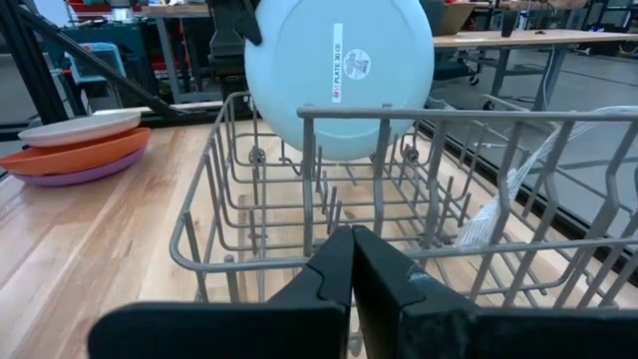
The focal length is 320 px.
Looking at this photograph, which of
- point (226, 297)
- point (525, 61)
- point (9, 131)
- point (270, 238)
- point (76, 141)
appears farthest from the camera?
point (525, 61)

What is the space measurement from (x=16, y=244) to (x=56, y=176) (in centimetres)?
12.4

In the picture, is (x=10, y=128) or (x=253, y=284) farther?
(x=10, y=128)

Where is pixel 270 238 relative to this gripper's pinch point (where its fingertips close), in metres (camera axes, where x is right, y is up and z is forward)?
(-0.068, -0.047, 0.261)

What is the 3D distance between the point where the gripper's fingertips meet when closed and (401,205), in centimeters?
32.9

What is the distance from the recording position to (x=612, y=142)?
250.0cm

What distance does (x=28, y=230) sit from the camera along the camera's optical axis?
38.8 centimetres

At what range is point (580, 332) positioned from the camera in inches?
1.36

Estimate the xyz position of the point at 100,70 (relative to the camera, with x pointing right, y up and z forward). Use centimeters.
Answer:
(-43.5, 21.9, 62.9)

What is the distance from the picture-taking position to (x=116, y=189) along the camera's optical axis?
47.1 centimetres

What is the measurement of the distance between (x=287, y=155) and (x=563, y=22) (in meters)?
3.650

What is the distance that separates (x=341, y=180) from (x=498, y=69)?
10.776 feet

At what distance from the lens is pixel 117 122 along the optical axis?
0.570m

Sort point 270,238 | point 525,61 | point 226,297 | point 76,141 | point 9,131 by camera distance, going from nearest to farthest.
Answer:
point 226,297
point 270,238
point 76,141
point 9,131
point 525,61

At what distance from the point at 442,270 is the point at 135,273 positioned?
11.89 inches

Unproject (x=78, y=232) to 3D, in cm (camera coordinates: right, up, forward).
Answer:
(-29.1, -6.2, 38.3)

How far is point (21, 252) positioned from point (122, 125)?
289 mm

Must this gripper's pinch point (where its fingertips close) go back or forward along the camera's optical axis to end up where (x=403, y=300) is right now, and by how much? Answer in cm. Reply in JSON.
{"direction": "back", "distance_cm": 5.0}

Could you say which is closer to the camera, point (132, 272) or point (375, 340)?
point (375, 340)

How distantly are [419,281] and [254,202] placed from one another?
37.9 centimetres

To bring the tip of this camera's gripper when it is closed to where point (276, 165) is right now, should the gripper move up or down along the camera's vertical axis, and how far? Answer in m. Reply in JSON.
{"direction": "up", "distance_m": 0.045}

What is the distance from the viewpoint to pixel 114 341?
0.036 m

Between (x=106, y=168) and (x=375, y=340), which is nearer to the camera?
(x=375, y=340)

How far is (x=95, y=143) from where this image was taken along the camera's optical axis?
1.819 feet

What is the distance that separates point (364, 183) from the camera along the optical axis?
47.6 centimetres

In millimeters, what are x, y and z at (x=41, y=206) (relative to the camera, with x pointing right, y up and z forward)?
(-380, -35, 434)

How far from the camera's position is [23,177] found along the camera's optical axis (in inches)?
17.84
